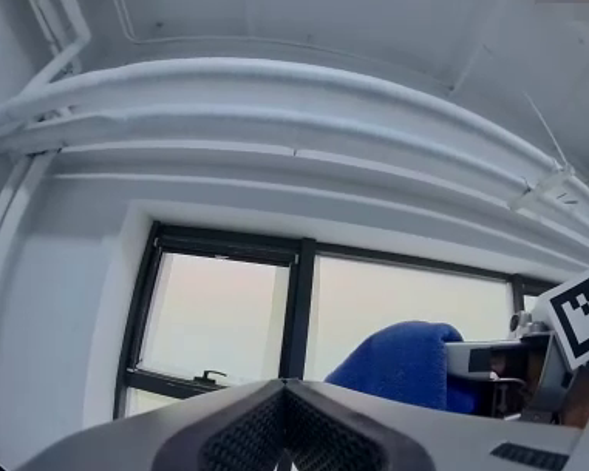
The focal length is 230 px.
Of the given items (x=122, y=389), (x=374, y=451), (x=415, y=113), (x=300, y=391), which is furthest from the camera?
(x=122, y=389)

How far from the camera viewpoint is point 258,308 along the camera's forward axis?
1262 millimetres

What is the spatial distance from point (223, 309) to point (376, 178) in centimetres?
107.9

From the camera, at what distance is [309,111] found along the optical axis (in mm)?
801

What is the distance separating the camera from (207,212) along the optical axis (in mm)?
1159

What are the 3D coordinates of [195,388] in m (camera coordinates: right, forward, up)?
(-0.510, 0.986, -0.782)

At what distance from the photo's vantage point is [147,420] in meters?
0.05

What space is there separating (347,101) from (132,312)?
4.656ft

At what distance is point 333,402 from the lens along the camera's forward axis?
75 mm

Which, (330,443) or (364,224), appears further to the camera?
(364,224)

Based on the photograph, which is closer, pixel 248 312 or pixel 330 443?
pixel 330 443

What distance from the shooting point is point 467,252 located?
4.027ft

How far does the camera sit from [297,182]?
117.1 cm

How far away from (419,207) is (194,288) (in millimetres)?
1337

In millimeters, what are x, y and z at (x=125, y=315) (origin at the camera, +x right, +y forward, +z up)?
(-915, 1040, -417)

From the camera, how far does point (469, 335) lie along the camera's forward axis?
1.30 m

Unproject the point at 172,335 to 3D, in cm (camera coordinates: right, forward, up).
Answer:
(-69.3, 114.3, -55.9)

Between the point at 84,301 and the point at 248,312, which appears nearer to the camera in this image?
the point at 84,301

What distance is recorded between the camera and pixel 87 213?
101.7 cm

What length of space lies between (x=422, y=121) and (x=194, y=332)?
4.826ft

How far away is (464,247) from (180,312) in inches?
65.70

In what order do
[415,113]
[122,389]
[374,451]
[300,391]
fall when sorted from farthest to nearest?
[122,389] > [415,113] > [300,391] > [374,451]

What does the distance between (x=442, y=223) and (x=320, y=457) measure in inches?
53.77
